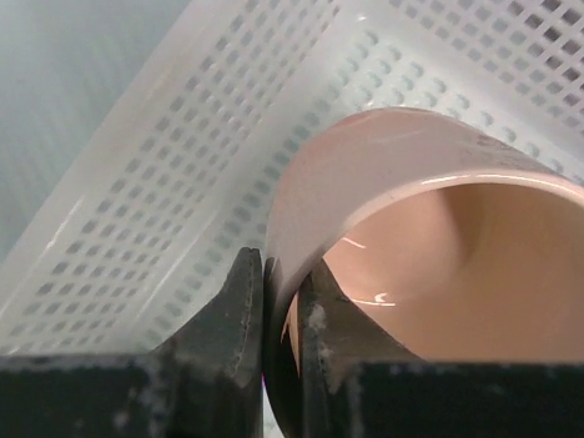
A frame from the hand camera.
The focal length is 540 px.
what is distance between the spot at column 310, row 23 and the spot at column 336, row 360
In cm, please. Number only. 24.1
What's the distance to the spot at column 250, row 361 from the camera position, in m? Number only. 0.076
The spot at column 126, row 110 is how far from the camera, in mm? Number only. 211
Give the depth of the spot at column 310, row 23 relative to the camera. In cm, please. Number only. 28.2
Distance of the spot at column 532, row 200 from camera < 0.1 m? no
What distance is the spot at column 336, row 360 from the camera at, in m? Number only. 0.074
